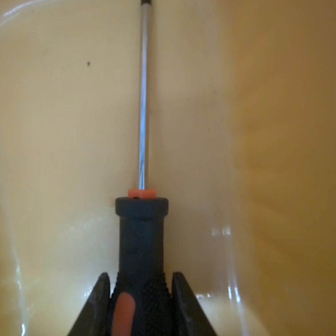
Aligning the fingers with the screwdriver at pixel (142, 229), as seen in the wrist camera, takes a vertical move of 27 mm up.
From the viewpoint of this photo, the screwdriver at pixel (142, 229) is 85 mm away.
